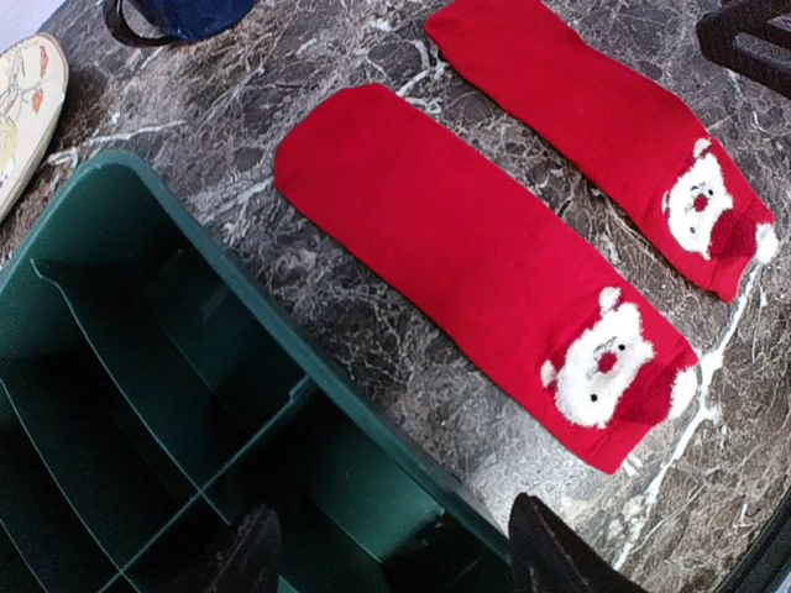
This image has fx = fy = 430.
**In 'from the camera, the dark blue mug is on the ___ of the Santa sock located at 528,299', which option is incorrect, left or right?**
Right.

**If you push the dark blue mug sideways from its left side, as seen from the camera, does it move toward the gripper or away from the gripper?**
Toward the gripper.

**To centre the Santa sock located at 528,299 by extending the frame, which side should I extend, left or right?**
Right.

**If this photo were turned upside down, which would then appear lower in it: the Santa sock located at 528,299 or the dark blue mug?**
The dark blue mug.

